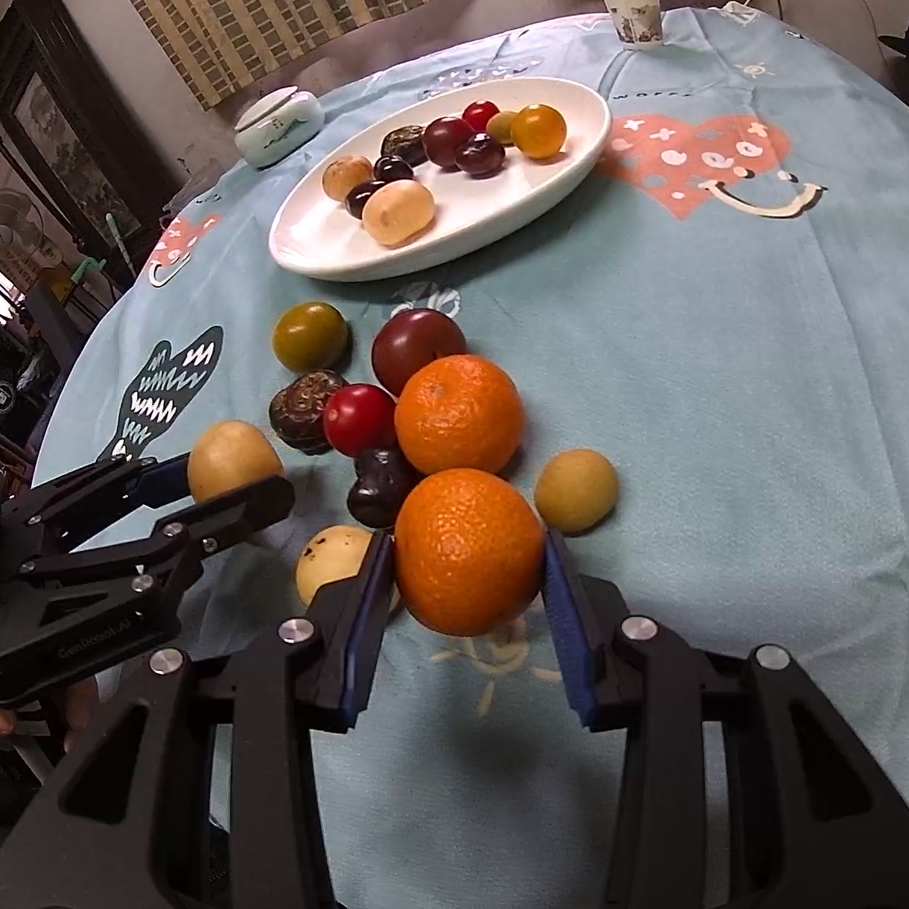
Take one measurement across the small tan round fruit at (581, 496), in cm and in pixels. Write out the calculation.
True size ~ 2.5 cm
Opposite edges: (547, 463), (602, 517)
Apparent size = sqrt((602 - 547)**2 + (517 - 463)**2) = 77 px
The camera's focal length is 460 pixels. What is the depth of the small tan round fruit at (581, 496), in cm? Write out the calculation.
Distance from the camera = focal length * true size / apparent size = 460 * 2.5 / 77 = 14.9 cm
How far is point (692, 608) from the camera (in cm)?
12.1
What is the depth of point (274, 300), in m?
0.299
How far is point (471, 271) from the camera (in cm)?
23.6
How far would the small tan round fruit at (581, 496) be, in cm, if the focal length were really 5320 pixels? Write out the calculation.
Distance from the camera = focal length * true size / apparent size = 5320 * 2.5 / 77 = 172.7 cm
